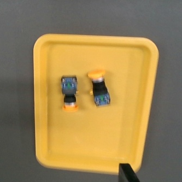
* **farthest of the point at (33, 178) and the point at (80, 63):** point at (33, 178)
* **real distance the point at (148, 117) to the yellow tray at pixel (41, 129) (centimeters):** 25.8
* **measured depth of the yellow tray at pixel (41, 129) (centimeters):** 51.8
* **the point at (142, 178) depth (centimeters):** 58.0
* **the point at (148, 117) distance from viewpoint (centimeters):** 50.4
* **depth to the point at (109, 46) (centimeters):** 48.0
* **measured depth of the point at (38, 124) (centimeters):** 51.1
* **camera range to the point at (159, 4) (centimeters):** 45.9
